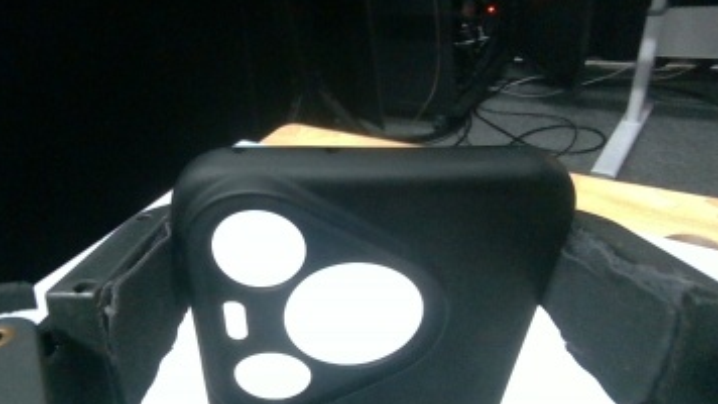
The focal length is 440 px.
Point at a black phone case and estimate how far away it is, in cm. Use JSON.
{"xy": [368, 308], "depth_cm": 8.8}
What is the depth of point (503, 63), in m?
1.98
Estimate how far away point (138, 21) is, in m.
1.09
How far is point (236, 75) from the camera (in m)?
1.42
